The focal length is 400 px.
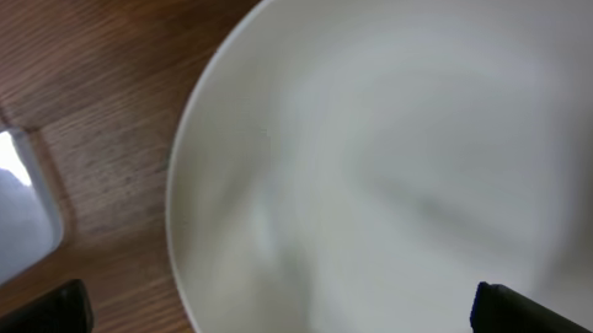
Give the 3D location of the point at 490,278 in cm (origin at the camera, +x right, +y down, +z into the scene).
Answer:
(8.8, 5.1, 18.3)

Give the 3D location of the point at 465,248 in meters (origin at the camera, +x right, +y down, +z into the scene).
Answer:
(0.077, 0.037, 0.183)

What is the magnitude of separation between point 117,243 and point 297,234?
3.80 inches

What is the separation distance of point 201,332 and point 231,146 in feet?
0.249

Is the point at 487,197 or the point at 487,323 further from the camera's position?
the point at 487,197

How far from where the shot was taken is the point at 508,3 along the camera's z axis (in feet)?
0.494

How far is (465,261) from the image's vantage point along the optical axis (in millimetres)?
184

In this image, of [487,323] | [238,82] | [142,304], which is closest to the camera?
[487,323]

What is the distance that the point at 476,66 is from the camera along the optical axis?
0.171 m

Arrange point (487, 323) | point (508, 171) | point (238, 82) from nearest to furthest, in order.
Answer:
point (487, 323), point (238, 82), point (508, 171)

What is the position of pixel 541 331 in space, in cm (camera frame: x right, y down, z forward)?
(4.4, 3.0, 7.3)

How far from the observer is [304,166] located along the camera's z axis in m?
0.187

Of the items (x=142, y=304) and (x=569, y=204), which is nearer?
(x=569, y=204)

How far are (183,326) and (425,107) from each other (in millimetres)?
163

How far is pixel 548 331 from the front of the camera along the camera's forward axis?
7.1 centimetres

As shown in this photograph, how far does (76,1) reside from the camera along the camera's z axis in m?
0.195

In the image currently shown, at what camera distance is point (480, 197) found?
0.179m

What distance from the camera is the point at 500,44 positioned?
16.6 centimetres

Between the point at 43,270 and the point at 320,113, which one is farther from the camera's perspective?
the point at 43,270

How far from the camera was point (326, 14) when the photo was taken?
15.6 centimetres

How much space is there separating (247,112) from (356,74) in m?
0.052

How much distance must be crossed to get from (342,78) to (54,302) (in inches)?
5.44

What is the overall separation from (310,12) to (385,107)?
55 millimetres
